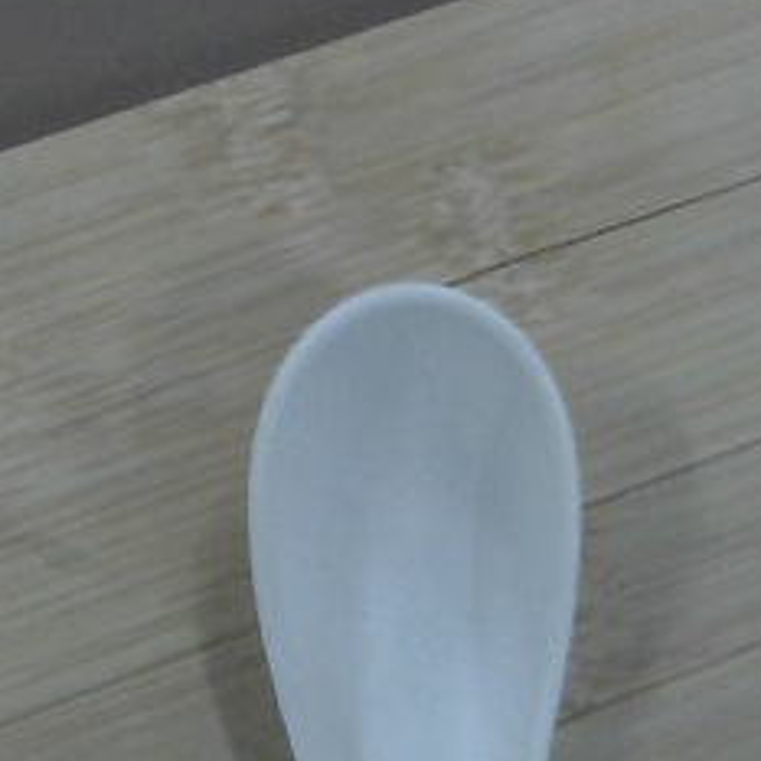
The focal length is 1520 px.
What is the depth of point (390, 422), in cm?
17.1
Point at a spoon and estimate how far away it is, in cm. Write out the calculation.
Location: (416, 462)
Endpoints: (266, 643), (566, 643)
Apparent size = 566 - 266 = 300 px
True size ≈ 3.3 cm
Distance from the camera = focal length · true size / apparent size = 1520 · 3.3 / 300 = 16.7 cm
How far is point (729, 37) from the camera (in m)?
0.193
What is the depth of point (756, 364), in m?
0.187
